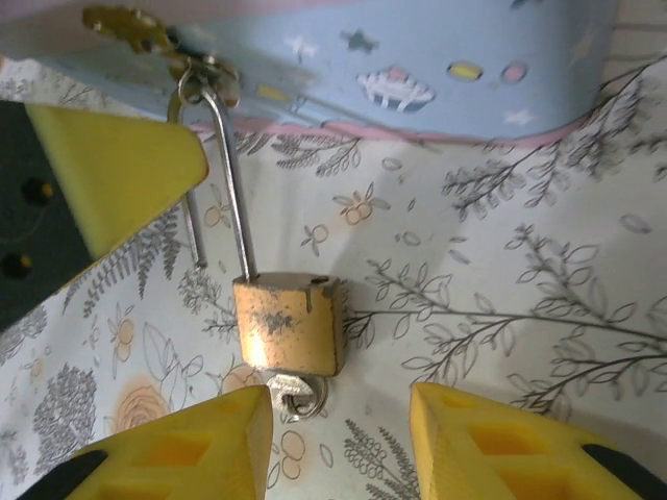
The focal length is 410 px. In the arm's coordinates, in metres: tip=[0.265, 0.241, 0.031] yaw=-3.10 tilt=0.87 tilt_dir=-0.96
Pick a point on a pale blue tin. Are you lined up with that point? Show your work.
Pale blue tin: pixel (438, 51)
Going straight down, the gripper lands at: (379, 397)
Error right in the picture ≈ 0.037 m
Error up in the picture ≈ 0.063 m
Picture right, in the arm's axes = (cos(yaw), sin(yaw)) = (cos(-3.10), sin(-3.10)) = (-0.999, -0.042)
Picture up, in the arm's axes = (-sin(yaw), cos(yaw)) = (0.042, -0.999)
Move = error right × picture right + error up × picture up = 0.037 × (-0.999, -0.042) + 0.063 × (0.042, -0.999) = (-0.034, -0.064) m
Target = tip + move = (0.265, 0.241) + (-0.034, -0.064) = (0.231, 0.177) m
Distance to move = √((-0.034)² + (-0.064)²) = 0.072 m
Lined up (within 0.02 m)? 0.072 ≥ 0.02, so no
